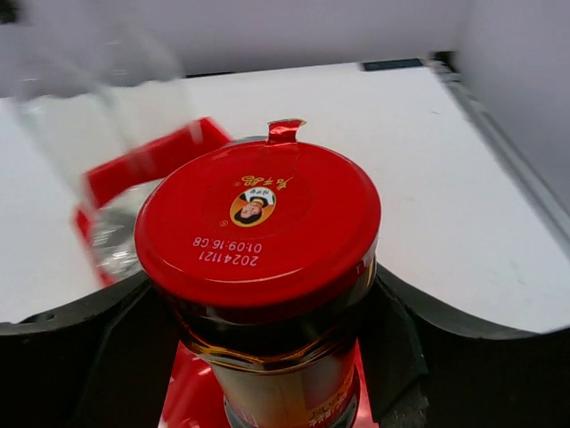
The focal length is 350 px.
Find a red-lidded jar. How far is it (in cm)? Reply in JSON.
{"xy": [256, 238], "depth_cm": 8.0}
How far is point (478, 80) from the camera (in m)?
0.56
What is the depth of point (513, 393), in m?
0.05
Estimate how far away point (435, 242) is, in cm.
35.5
